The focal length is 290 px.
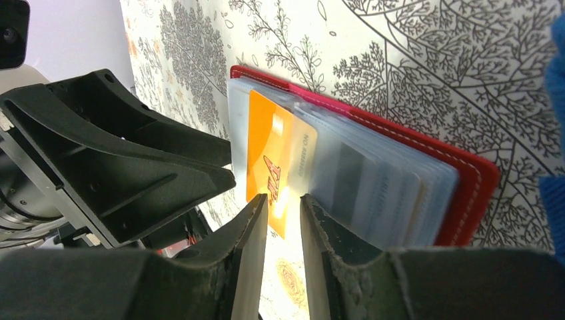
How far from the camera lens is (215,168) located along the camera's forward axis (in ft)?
0.586

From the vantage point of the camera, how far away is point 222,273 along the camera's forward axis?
0.169ft

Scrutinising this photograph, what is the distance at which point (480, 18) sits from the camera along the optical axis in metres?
0.077

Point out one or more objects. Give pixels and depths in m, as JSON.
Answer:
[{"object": "holder", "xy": [466, 180], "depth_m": 0.091}]

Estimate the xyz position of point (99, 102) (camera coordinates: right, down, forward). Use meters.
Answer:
(-0.133, -0.044, 0.204)

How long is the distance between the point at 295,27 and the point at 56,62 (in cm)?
51.3

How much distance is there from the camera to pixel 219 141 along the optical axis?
0.218 meters

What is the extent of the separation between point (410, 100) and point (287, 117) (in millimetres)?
58

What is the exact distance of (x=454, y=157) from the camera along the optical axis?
93 millimetres

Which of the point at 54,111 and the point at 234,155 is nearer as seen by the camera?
the point at 54,111

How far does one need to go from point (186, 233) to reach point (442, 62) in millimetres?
398

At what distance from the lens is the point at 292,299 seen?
229 mm

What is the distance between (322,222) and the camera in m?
0.100

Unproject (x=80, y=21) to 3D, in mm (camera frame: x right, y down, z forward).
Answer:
(-321, -222, 445)

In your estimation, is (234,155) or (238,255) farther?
(234,155)

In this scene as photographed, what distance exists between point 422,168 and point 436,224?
0.84 inches

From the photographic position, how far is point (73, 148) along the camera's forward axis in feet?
0.521

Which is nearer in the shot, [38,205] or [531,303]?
[531,303]
